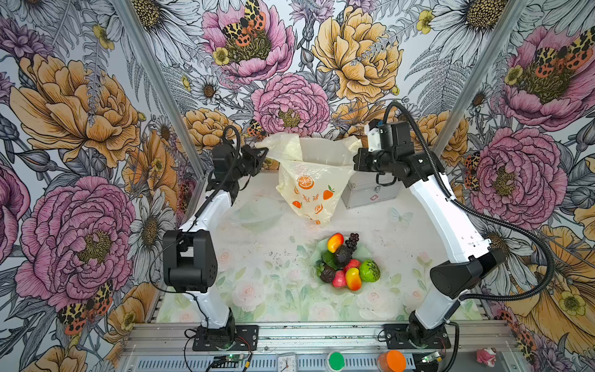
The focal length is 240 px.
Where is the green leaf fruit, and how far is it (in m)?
(328, 258), 0.864 m
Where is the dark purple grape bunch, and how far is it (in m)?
(351, 243), 0.903 m
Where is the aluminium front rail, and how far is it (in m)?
(496, 334), 0.768 m
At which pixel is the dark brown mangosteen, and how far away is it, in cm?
(328, 275), 80.8 cm
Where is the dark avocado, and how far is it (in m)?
(343, 254), 0.830 m
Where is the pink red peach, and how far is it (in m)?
(339, 280), 0.814 m
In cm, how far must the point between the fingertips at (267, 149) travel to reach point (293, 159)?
10.5
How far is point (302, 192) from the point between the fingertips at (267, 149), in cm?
20.8
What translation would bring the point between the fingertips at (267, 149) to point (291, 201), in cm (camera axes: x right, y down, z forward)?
8.6, 19.2, 4.3
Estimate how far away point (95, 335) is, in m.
0.638
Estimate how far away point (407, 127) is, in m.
0.539
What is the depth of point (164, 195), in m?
0.960
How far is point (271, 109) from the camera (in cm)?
102.9
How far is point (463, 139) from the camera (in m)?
1.002
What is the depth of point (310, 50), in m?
0.854
